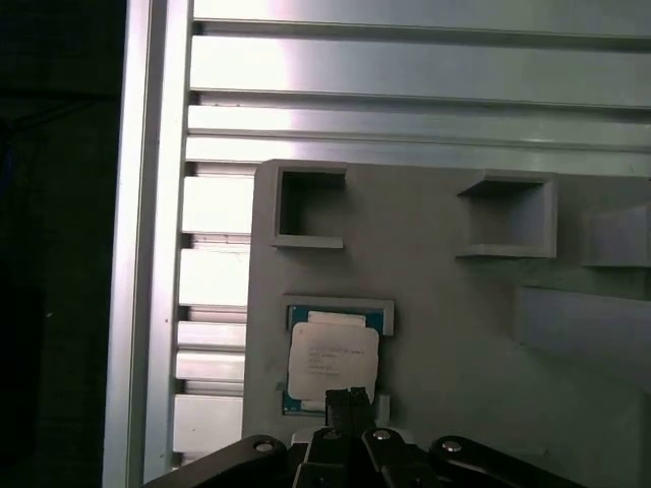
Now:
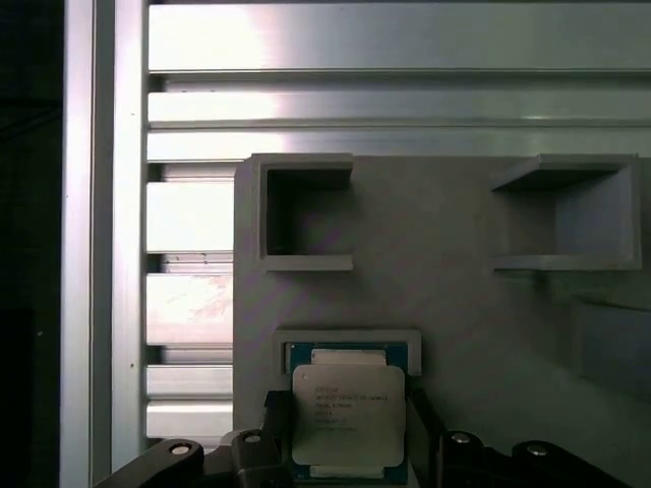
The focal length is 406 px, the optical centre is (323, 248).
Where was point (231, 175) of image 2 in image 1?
[252, 174]
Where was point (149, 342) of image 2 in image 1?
[180, 303]
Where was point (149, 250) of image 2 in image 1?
[183, 230]
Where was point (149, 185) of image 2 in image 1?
[186, 179]
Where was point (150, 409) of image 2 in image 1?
[179, 356]
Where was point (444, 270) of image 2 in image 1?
[416, 256]
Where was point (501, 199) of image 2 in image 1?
[465, 202]
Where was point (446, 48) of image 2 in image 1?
[427, 80]
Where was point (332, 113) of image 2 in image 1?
[334, 128]
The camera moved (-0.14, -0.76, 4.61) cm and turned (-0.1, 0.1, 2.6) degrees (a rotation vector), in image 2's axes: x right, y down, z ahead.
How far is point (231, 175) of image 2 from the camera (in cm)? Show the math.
Match in image 1: (252, 174)
Lens distortion: small
Without the rotation = (252, 174) rotated by (0.1, -0.1, -2.6) degrees = (248, 177)
Shift in x = 248 - 231 = 17 px
Pixels from centre = 248 - 323 = -75 px
Depth = (focal length × move right - pixels from centre × move ahead) / shift = (406 × (-0.14) - (-75) × 4.61) / 17 = (-56.84 - (-345.75)) / 17 = 288.91 / 17 = 17.0 cm
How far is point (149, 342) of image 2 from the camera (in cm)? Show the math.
Match in image 1: (180, 303)
Lens distortion: small
Without the rotation = (180, 303) rotated by (0.1, -0.1, -2.6) degrees = (182, 309)
Shift in x = 182 - 149 = 33 px
Pixels from centre = 182 - 323 = -141 px
Depth = (focal length × move right - pixels from centre × move ahead) / shift = (406 × (-0.14) - (-141) × 4.61) / 33 = (-56.84 - (-650.01)) / 33 = 593.17 / 33 = 18.0 cm
